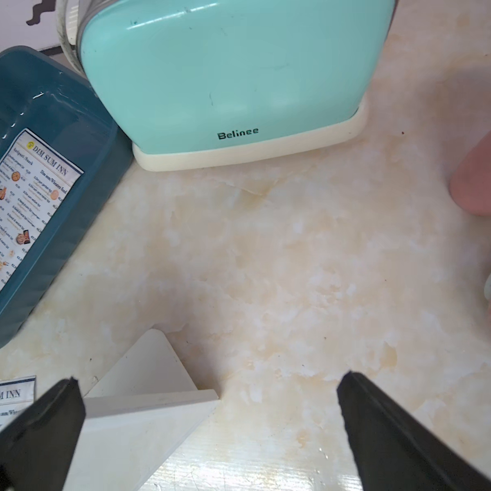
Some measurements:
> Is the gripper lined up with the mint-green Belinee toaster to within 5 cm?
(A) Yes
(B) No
(B)
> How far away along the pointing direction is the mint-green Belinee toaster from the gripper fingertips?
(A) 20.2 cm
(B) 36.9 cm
(A)
